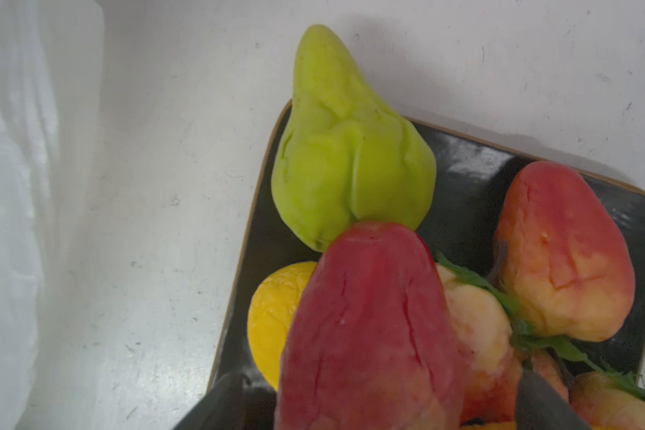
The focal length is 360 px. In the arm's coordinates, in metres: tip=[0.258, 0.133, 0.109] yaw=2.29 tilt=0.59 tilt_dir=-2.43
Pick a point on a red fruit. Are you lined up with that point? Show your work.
Red fruit: pixel (369, 356)
Going straight down, the gripper lands at: (363, 390)
Gap right in the image: about 0.001 m
Gap up in the image: about 0.011 m
Image right, in the arm's axes = (cos(yaw), sin(yaw)) = (cos(2.29), sin(2.29)) = (-0.659, 0.752)
Image up, in the arm's axes = (-sin(yaw), cos(yaw)) = (-0.752, -0.659)
Move = gap right * image right + gap up * image up = 0.001 * (-0.659, 0.752) + 0.011 * (-0.752, -0.659) = (-0.009, -0.006) m
New position = tip + move = (0.258, 0.133) + (-0.009, -0.006) = (0.249, 0.127) m
Length of the move = sqrt((-0.009)^2 + (-0.006)^2) = 0.011 m
Lined up (within 0.02 m)? 0.011 < 0.02, so yes
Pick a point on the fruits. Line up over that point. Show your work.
Fruits: pixel (562, 255)
Going straight down, the gripper lands at: (363, 390)
Gap right in the image: about 0.082 m
Gap up in the image: about 0.030 m
Image right, in the arm's axes = (cos(yaw), sin(yaw)) = (cos(2.29), sin(2.29)) = (-0.659, 0.752)
Image up, in the arm's axes = (-sin(yaw), cos(yaw)) = (-0.752, -0.659)
Move = gap right * image right + gap up * image up = 0.082 * (-0.659, 0.752) + 0.030 * (-0.752, -0.659) = (-0.077, 0.042) m
New position = tip + move = (0.258, 0.133) + (-0.077, 0.042) = (0.181, 0.175) m
Length of the move = sqrt((-0.077)^2 + 0.042^2) = 0.088 m
Lined up before moving (within 0.02 m)? 0.088 >= 0.02, so no
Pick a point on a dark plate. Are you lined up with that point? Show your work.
Dark plate: pixel (467, 183)
Going straight down, the gripper lands at: (363, 390)
Gap right in the image: about 0.058 m
Gap up in the image: about 0.061 m
Image right, in the arm's axes = (cos(yaw), sin(yaw)) = (cos(2.29), sin(2.29)) = (-0.659, 0.752)
Image up, in the arm's axes = (-sin(yaw), cos(yaw)) = (-0.752, -0.659)
Move = gap right * image right + gap up * image up = 0.058 * (-0.659, 0.752) + 0.061 * (-0.752, -0.659) = (-0.084, 0.003) m
New position = tip + move = (0.258, 0.133) + (-0.084, 0.003) = (0.174, 0.136) m
Length of the move = sqrt((-0.084)^2 + 0.003^2) = 0.084 m
Lined up (within 0.02 m)? 0.084 >= 0.02, so no
